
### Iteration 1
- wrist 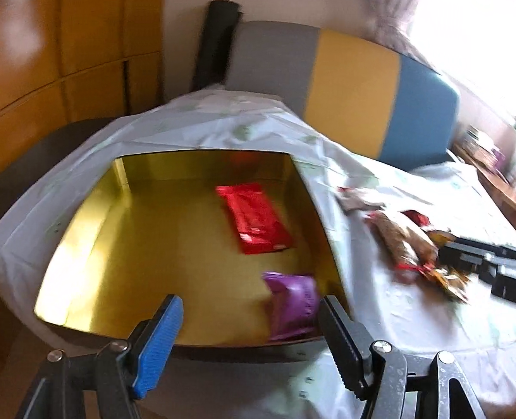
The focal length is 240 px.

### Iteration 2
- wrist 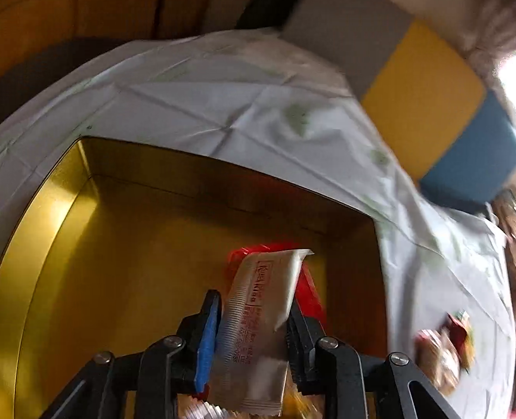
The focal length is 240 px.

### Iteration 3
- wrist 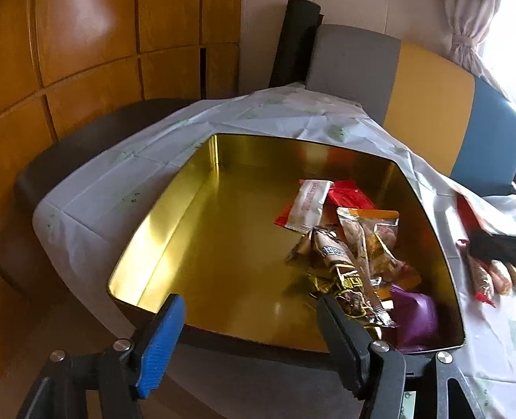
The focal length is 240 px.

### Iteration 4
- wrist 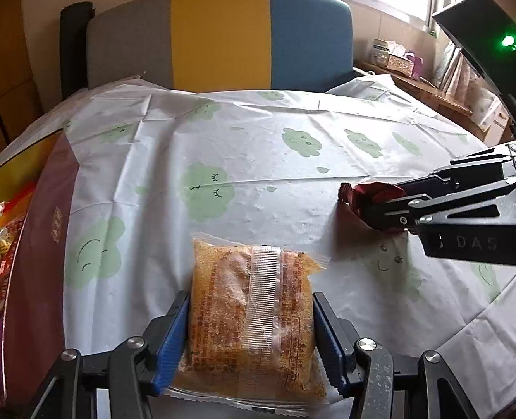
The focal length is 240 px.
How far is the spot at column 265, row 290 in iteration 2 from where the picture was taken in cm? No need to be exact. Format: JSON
{"result_cm": 10}

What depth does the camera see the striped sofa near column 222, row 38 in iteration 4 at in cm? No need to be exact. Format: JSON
{"result_cm": 72}

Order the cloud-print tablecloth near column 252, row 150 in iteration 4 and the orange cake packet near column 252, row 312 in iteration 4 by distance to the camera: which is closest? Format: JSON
{"result": "orange cake packet"}

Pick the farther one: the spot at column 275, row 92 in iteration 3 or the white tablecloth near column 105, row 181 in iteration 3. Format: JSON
{"result": "spot at column 275, row 92 in iteration 3"}

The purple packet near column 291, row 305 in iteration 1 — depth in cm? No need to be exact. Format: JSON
{"result_cm": 18}

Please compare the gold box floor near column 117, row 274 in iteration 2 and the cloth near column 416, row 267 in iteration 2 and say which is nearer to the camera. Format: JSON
{"result": "gold box floor"}

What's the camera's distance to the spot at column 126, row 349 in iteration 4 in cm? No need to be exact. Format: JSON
{"result_cm": 6}

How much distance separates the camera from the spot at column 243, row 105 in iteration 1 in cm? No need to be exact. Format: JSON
{"result_cm": 72}

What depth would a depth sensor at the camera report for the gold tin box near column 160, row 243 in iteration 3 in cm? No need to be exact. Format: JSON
{"result_cm": 22}

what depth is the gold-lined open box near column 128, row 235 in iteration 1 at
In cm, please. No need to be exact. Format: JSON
{"result_cm": 27}

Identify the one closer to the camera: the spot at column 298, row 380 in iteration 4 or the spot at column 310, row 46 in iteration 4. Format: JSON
{"result": "spot at column 298, row 380 in iteration 4"}

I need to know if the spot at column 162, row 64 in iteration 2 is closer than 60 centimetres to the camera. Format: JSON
{"result": true}

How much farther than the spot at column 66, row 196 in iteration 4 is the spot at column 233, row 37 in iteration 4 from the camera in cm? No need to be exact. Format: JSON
{"result_cm": 56}

